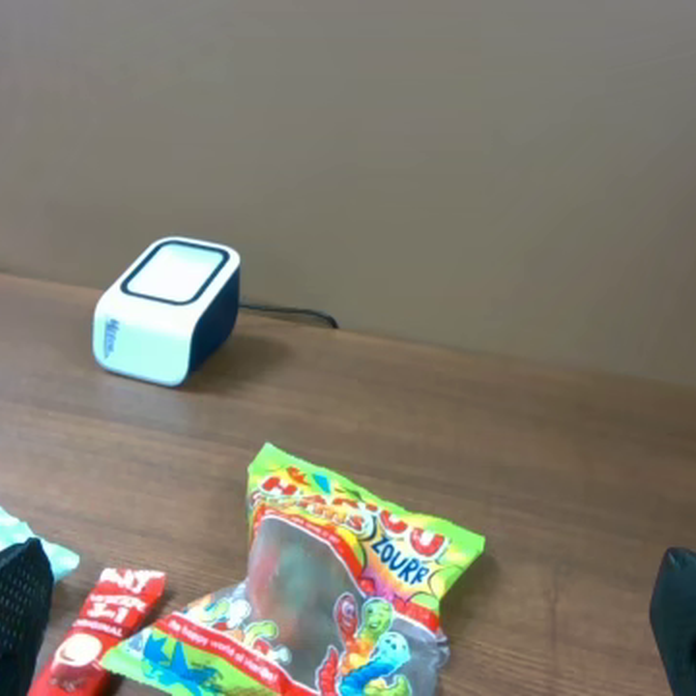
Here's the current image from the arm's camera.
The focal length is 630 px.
In a depth map from this camera where larger values mean farther, would the red stick sachet at (122, 598) have a larger value than the white barcode scanner?
no
Cropping in from just one edge, from which edge, bottom or top, would the red stick sachet at (122, 598) survive longer than the white barcode scanner?
top
With depth measured from the camera, does `depth(the red stick sachet at (122, 598)) > depth(the white barcode scanner)` hold?
no
Which way should I slide the crop box to centre the white barcode scanner, left or right?
left
If rows were numbered upward starting from the bottom edge, which of the red stick sachet at (122, 598) or the white barcode scanner would be in a lower-numbered row?
the red stick sachet
